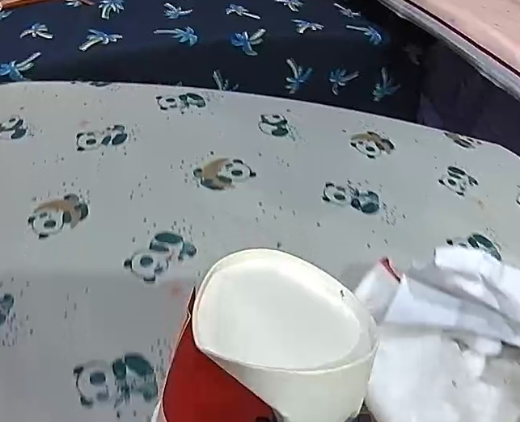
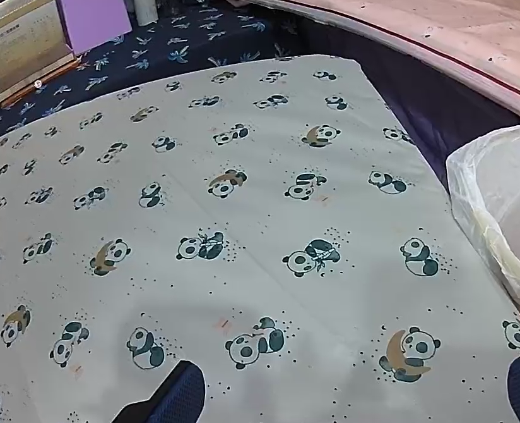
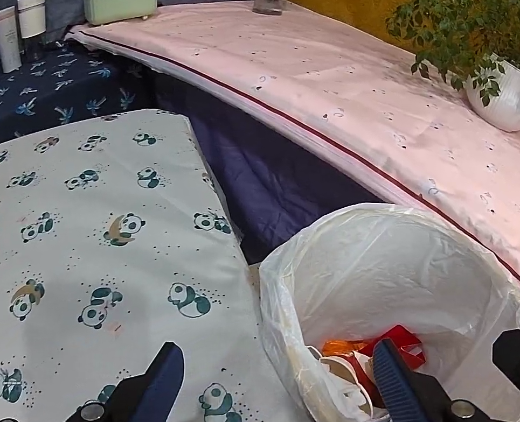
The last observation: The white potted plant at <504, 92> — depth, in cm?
46.7 centimetres

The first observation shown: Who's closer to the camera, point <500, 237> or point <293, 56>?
Point <500, 237>

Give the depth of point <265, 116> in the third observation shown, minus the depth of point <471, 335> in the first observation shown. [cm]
18.9 centimetres

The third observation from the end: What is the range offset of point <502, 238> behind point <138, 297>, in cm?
7.2 centimetres

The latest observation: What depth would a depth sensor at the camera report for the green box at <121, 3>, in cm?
67.3 centimetres

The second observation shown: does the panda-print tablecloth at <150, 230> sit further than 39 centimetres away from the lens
No

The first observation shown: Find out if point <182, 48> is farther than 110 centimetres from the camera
No

